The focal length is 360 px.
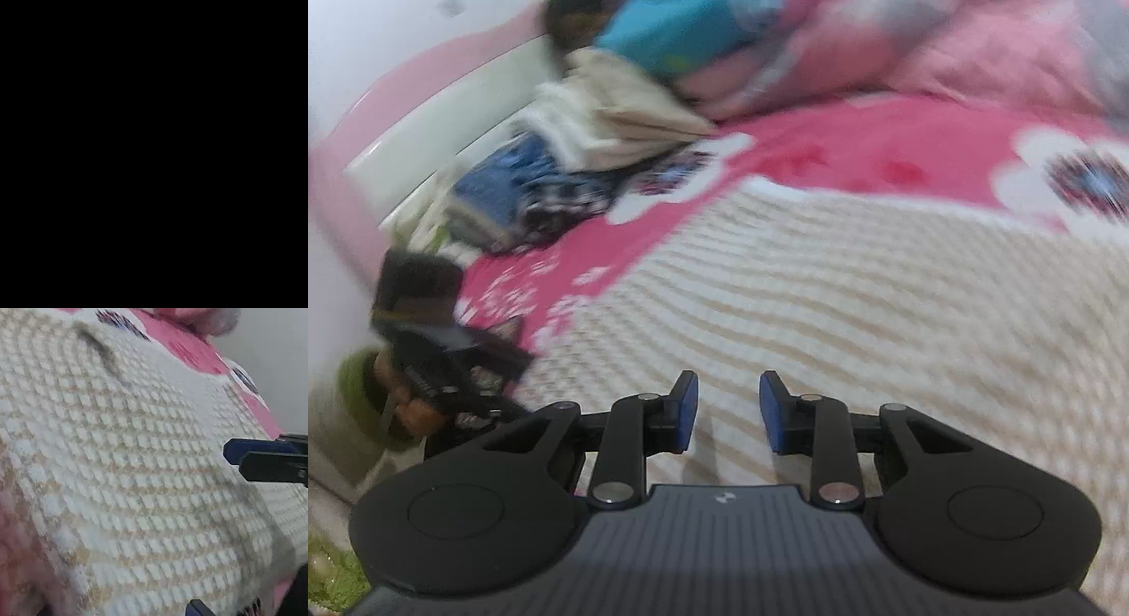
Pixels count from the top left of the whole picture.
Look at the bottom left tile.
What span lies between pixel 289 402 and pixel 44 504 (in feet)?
5.781

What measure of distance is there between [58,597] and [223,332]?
1074 mm

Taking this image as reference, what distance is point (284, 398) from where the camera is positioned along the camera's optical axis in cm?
172.6

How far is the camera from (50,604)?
0.426ft

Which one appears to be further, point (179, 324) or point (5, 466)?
point (179, 324)

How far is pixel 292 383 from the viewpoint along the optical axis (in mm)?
1701

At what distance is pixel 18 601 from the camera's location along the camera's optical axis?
0.439 ft

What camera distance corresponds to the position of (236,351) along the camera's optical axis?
1827mm

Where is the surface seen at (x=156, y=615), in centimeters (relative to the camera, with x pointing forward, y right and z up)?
(15.1, 0.2, -6.8)

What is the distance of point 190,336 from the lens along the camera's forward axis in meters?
0.976

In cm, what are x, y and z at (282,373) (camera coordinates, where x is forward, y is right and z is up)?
(172.2, 64.6, 46.7)

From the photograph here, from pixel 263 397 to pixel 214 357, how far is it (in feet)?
2.807

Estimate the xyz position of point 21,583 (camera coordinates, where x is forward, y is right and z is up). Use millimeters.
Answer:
(136, -54, -49)

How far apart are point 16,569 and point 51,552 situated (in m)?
0.020

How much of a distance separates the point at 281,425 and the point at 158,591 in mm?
1726

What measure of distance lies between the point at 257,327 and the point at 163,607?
1865 millimetres

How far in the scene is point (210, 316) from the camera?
96.3 cm

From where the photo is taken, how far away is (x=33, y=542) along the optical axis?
5.39 inches

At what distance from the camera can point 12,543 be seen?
5.51 inches
